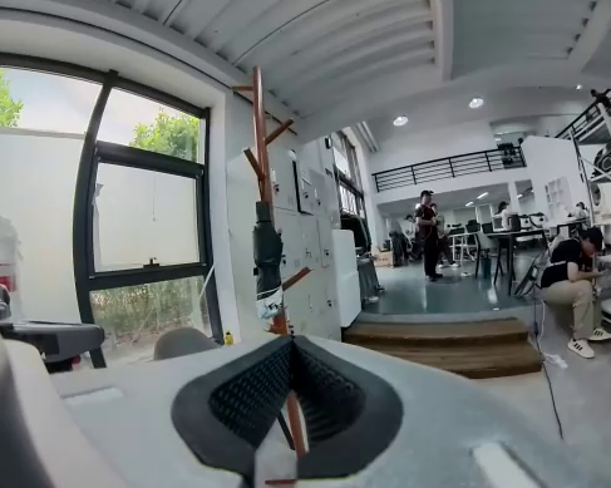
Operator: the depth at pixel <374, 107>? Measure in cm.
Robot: The depth is 185 centimeters.
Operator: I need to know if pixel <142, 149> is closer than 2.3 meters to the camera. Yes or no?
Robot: yes
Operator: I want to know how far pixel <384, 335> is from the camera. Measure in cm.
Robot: Looks like 169 centimeters.
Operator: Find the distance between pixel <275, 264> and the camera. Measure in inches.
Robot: Approximately 16 inches.
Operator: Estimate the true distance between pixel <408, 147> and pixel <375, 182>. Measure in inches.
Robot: About 58 inches.
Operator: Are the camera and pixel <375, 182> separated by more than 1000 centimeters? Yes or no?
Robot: no
